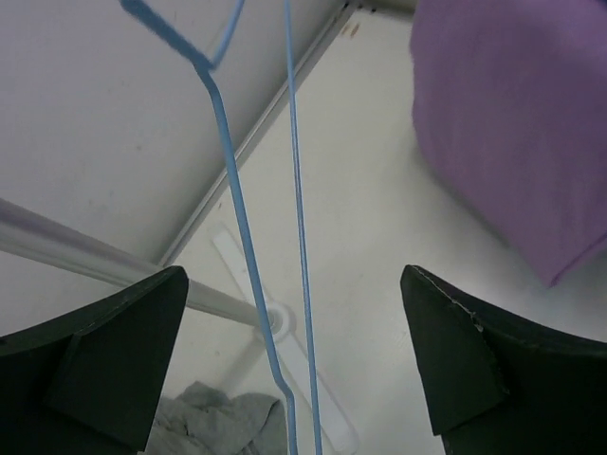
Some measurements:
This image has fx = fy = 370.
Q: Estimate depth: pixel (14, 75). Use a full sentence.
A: The estimated depth of pixel (14, 75) from the camera is 38 cm.
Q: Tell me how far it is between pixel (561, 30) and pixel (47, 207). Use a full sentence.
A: The distance of pixel (561, 30) from pixel (47, 207) is about 55 cm.
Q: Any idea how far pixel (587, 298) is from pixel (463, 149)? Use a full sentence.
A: The Euclidean distance from pixel (587, 298) to pixel (463, 149) measures 24 cm.
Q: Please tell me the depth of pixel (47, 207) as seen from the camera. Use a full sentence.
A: The range from the camera to pixel (47, 207) is 46 cm.
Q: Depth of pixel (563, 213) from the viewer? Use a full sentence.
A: Measured from the camera, pixel (563, 213) is 31 cm away.
